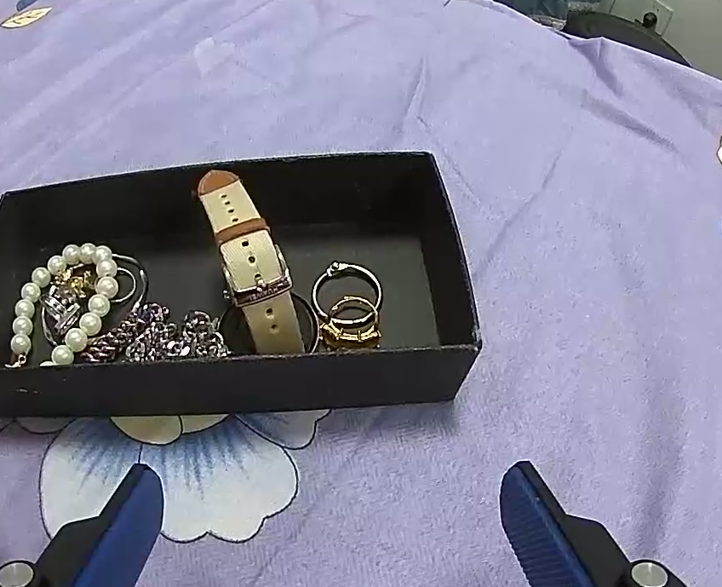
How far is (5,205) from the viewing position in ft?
0.641

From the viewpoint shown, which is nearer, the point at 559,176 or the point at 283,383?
the point at 283,383

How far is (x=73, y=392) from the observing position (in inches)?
6.43

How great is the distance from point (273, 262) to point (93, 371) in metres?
0.069

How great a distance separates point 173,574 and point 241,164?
6.25 inches

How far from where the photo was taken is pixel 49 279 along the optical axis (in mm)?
217

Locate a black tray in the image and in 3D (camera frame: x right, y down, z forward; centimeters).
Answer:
(212, 383), at (-4.9, 3.0, 16.6)

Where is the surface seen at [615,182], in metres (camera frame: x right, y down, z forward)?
(0.143, -0.063, 0.265)

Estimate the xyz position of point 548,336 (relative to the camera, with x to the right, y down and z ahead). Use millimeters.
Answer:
(79, 17, 210)

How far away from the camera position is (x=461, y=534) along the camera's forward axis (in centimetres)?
16.3

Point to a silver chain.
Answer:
(159, 341)

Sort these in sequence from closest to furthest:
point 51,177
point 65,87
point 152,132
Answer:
point 51,177 < point 152,132 < point 65,87

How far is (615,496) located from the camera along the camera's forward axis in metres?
0.169

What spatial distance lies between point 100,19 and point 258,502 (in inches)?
15.53

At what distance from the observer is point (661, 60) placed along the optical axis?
1.060 ft

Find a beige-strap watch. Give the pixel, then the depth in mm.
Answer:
(249, 262), 160 mm

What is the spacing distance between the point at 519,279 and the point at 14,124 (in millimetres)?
318

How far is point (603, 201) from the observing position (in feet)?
0.843

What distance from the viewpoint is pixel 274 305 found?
16.4 centimetres

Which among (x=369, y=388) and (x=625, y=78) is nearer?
(x=369, y=388)

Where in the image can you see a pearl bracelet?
[20,315]
